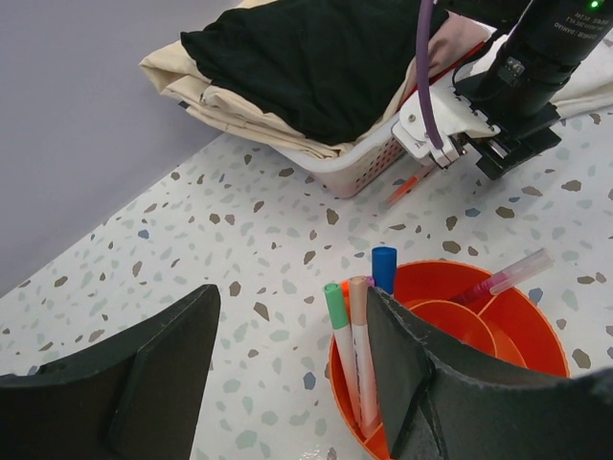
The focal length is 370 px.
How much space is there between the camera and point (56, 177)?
1.620ft

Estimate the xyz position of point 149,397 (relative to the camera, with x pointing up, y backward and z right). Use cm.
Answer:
(-3.7, -8.4, -3.7)

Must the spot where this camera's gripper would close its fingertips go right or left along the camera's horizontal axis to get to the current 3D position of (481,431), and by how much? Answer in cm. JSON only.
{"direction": "right", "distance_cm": 3.3}

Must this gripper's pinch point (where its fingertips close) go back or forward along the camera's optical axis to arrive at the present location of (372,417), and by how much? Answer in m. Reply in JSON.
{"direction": "forward", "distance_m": 0.103}

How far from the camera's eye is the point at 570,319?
32.5 centimetres

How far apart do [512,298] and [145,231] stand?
445 millimetres

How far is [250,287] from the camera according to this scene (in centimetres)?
41.9

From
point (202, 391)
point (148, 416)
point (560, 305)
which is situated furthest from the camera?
point (560, 305)

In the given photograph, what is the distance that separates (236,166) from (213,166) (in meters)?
0.038

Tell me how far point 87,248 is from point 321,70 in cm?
39.4

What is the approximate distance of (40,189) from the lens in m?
0.489

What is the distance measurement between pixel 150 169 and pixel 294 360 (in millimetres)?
385

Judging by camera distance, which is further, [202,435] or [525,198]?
[525,198]

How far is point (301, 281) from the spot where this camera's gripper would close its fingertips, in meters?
0.262

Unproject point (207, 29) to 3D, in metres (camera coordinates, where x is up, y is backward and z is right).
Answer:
(0.234, -0.426, -0.121)

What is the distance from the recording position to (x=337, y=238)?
428 millimetres

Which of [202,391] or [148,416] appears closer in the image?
[148,416]

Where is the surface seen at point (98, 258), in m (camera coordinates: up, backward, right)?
(-0.034, -0.498, -0.289)

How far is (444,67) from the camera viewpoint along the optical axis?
1.203 ft

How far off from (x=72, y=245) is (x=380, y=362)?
547 mm

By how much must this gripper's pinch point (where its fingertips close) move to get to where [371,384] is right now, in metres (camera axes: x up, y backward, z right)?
(-0.079, -0.106, 0.048)

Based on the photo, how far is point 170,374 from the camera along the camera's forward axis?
0.317 ft

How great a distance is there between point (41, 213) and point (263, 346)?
375mm

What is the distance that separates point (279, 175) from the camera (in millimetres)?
503

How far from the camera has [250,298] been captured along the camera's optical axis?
41.2 cm

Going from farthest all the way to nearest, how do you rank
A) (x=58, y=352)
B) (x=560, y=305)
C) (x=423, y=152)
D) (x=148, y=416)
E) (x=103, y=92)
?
(x=103, y=92) > (x=58, y=352) > (x=560, y=305) > (x=423, y=152) > (x=148, y=416)

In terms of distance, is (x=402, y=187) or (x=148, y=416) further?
(x=402, y=187)
